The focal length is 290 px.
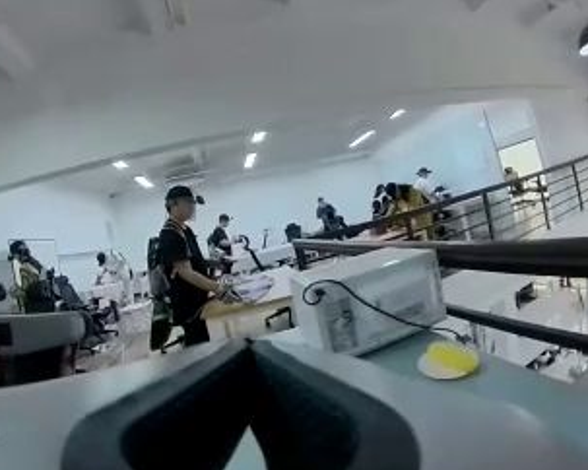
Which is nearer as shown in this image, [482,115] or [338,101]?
[338,101]

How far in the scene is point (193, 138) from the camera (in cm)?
243.5

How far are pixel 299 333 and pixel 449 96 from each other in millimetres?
3448

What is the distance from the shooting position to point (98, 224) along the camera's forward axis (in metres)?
5.032

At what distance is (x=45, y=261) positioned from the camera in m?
3.459

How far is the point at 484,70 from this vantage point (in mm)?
3330

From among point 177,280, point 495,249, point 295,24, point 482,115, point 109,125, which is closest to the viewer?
point 495,249

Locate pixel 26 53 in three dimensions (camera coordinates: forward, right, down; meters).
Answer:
(1.737, -2.485, -1.628)

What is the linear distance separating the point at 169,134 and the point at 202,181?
270.2 cm

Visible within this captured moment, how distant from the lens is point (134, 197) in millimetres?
4972

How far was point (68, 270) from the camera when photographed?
413.4cm

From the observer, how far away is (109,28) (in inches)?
79.64

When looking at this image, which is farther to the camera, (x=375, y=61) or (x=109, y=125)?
(x=375, y=61)

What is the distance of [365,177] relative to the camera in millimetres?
5921

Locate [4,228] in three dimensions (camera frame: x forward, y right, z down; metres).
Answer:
(2.711, -3.630, 0.049)

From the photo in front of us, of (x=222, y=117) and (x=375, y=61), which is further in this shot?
(x=375, y=61)

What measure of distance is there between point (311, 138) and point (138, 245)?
12.309 feet

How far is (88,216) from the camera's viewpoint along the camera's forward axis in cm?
480.3

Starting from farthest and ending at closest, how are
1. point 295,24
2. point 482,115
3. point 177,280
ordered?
point 482,115 > point 295,24 > point 177,280

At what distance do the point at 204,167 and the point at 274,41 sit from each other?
2840 millimetres

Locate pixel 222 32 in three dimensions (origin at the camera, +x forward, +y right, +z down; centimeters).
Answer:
(244.7, -68.8, -202.6)

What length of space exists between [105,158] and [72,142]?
38.5 centimetres

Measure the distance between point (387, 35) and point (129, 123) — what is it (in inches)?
119.31
